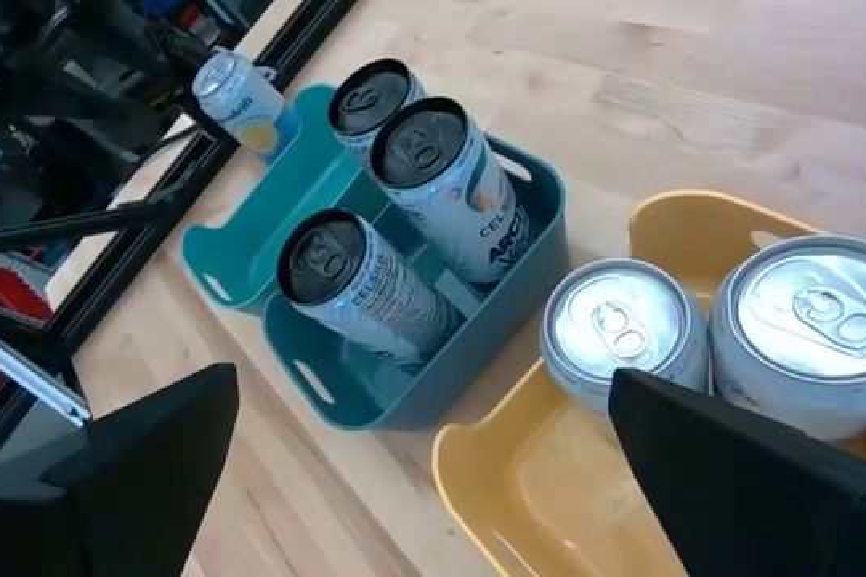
In the camera view, which way is the yellow tray seen at (544, 499) from the silver-and-blue soda can seen at (241, 101): left or right?
Right.
In comparison with the yellow tray seen at (544, 499), is the teal tray seen at (313, 181) positioned left or right in the photo?
Left.
The silver soda can seen at (352, 286) stays put; to reach it, must the teal tray seen at (313, 181) move farther from the camera or closer to it?
Closer.
What depth direction, closer to the camera or farther from it, takes the yellow tray seen at (544, 499) to the teal tray seen at (313, 181)?
Farther.
Horizontally, relative to the silver soda can seen at (352, 286), is the yellow tray seen at (544, 499) left or right in the picture?
Right.
